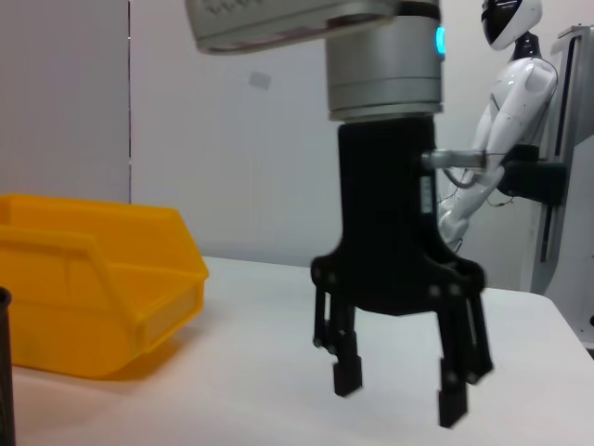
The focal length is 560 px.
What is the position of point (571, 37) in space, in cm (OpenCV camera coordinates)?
(85.3, -57.3, 174.0)

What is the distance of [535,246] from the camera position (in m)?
1.928

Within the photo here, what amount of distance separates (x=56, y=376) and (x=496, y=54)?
2.163m

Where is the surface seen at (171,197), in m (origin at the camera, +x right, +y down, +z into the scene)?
(-0.183, -0.043, 0.861)

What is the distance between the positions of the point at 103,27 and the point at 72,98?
0.119 meters

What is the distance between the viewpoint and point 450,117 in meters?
2.323

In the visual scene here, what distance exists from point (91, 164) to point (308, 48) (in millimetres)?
335

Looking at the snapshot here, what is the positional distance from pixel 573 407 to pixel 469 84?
79.21 inches

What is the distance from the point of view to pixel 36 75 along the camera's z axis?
637mm

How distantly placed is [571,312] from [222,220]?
57.76 inches

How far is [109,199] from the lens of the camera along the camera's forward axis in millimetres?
816

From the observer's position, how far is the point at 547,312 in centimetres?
67.0

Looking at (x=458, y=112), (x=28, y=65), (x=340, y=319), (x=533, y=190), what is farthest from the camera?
(x=458, y=112)

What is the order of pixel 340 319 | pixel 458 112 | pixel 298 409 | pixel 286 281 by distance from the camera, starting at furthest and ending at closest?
pixel 458 112 → pixel 286 281 → pixel 298 409 → pixel 340 319

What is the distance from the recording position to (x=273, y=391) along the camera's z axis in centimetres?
44.6

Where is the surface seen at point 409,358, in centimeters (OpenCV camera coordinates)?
(10.9, 12.2, 52.3)

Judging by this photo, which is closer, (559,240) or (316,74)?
(316,74)

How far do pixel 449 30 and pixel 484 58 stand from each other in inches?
6.99

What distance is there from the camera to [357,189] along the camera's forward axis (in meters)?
0.279

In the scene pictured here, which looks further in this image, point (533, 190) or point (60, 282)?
point (533, 190)

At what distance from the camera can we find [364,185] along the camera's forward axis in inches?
10.90

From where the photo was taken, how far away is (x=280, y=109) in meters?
0.810

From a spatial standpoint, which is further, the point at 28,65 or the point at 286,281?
the point at 286,281
